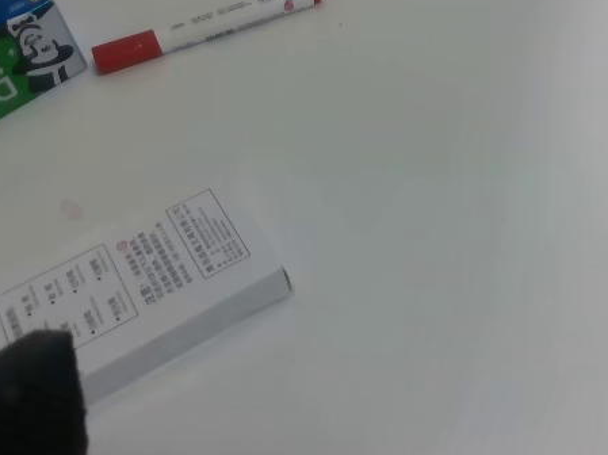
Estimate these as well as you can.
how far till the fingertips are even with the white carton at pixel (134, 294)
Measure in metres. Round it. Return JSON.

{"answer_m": 0.25}

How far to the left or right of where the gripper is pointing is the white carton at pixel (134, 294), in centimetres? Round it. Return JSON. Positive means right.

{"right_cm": -12}

